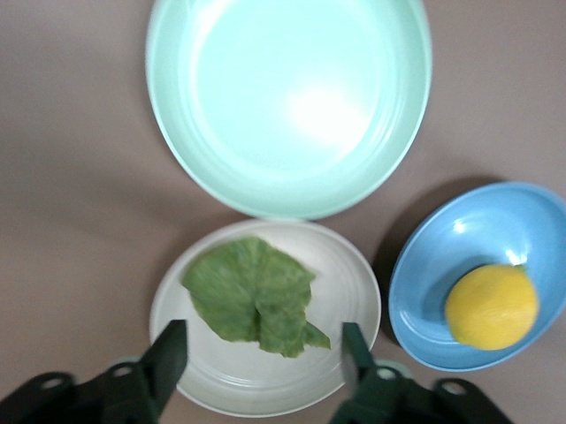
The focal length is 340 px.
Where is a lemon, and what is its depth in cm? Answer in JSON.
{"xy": [491, 306], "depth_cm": 29.4}
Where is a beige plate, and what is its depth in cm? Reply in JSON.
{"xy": [349, 283], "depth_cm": 30.8}
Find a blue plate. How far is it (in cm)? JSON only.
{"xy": [424, 283], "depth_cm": 32.8}
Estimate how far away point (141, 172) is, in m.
0.263
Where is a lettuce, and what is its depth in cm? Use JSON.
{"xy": [252, 296], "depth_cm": 28.5}
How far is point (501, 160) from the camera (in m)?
0.312
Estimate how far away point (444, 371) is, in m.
0.378
